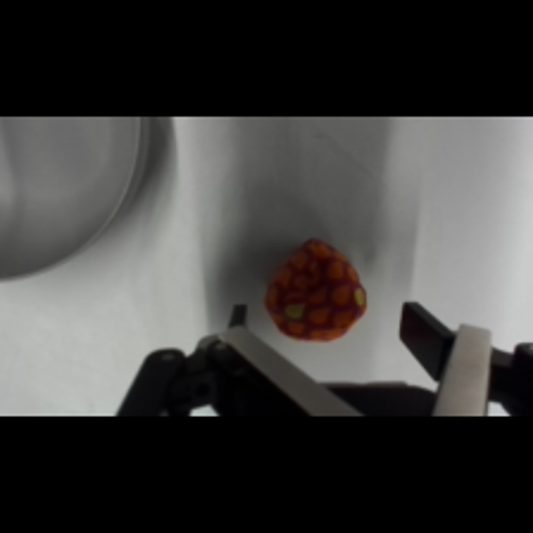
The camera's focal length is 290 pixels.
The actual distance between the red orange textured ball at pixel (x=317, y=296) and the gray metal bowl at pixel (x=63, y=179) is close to 18.7cm.
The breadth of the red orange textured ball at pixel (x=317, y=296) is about 5.7cm.
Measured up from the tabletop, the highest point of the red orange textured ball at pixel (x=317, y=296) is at 5.8cm.
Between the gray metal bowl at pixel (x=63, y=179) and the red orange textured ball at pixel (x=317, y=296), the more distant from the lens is the gray metal bowl.
